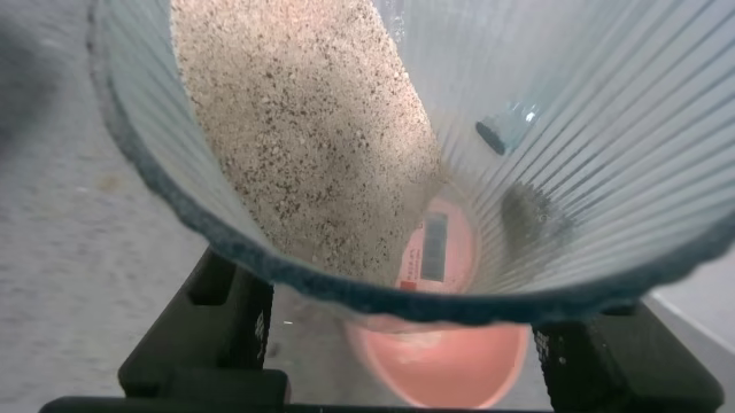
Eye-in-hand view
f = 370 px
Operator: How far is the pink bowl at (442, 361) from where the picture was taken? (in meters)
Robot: 0.299
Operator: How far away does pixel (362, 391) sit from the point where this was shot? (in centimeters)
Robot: 28.4
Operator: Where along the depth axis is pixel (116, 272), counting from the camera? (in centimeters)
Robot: 23.7
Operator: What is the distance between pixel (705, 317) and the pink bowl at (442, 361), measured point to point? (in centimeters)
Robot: 47.6
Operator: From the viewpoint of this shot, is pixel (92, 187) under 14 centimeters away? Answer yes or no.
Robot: No
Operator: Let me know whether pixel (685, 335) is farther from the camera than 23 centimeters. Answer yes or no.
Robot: Yes
